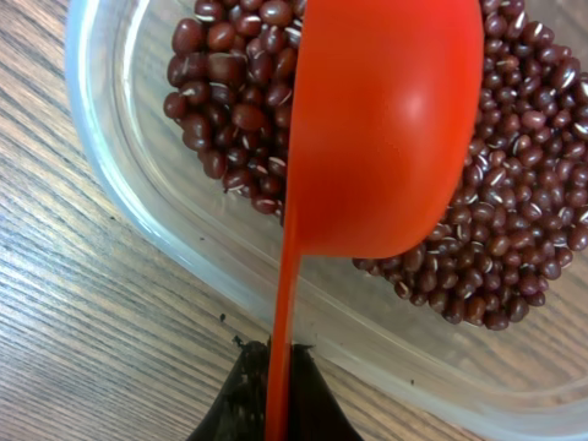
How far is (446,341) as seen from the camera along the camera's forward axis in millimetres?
172

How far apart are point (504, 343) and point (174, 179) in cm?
15.6

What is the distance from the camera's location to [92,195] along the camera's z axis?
143mm

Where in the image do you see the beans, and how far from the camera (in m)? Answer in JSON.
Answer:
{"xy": [522, 221], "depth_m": 0.127}

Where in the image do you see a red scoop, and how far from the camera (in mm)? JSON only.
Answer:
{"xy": [386, 123], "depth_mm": 91}

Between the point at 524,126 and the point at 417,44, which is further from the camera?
the point at 524,126

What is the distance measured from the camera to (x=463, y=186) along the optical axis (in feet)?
0.411

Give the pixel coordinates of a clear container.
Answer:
(190, 223)

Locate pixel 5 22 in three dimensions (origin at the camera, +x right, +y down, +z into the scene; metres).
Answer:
(-0.094, -0.064, 0.125)

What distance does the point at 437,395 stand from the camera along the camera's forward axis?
0.589 feet

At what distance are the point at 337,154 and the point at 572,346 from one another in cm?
16.2

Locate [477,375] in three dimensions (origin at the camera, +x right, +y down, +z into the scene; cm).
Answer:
(8.2, 6.9, 17.9)

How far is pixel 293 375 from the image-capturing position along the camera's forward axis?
0.075 m

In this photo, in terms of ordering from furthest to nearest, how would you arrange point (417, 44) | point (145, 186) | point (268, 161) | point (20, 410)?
1. point (20, 410)
2. point (145, 186)
3. point (268, 161)
4. point (417, 44)

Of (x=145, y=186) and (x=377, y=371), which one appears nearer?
(x=145, y=186)

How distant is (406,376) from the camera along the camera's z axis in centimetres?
17.6

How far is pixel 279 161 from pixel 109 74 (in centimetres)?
6.8

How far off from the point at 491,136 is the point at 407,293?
57mm

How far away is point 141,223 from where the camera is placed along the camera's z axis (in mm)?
147

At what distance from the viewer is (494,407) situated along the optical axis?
183mm
